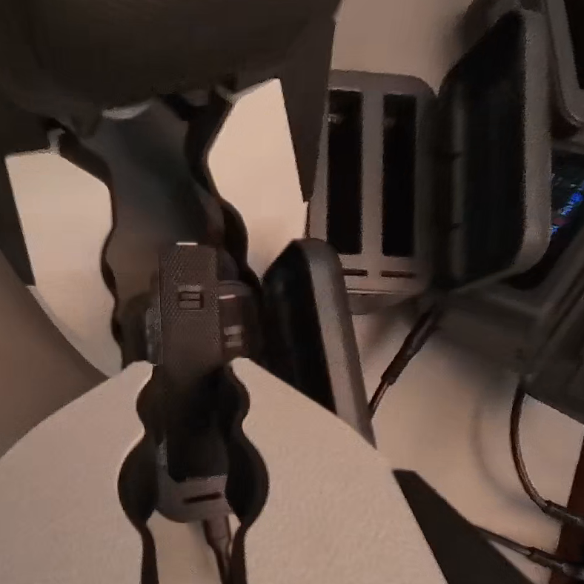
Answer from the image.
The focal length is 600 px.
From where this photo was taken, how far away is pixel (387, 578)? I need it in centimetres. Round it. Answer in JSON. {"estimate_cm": 7}
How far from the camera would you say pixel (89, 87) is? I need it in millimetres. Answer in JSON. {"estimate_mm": 78}
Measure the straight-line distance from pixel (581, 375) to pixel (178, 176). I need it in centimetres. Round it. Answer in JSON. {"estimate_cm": 18}
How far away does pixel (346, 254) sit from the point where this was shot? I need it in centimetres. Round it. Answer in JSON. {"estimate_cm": 22}
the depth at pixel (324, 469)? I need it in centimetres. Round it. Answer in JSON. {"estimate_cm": 9}
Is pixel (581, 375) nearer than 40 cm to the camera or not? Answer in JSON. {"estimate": true}
